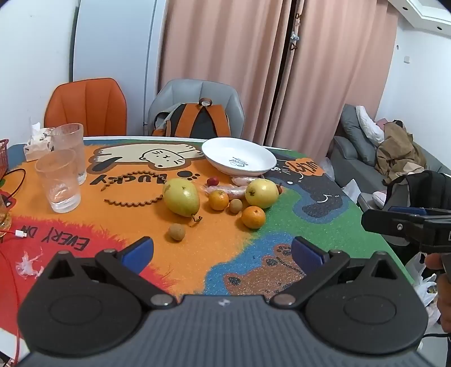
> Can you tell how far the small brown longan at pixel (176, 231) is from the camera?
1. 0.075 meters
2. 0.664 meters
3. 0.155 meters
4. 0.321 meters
4.
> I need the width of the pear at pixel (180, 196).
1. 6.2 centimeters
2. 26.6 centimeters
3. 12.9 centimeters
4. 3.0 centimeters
1.
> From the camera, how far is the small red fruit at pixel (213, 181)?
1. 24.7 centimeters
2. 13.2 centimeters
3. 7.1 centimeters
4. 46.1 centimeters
4.
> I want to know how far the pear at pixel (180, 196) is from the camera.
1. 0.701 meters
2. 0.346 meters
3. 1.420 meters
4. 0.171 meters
2.
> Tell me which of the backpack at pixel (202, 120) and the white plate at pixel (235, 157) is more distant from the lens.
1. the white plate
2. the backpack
2.
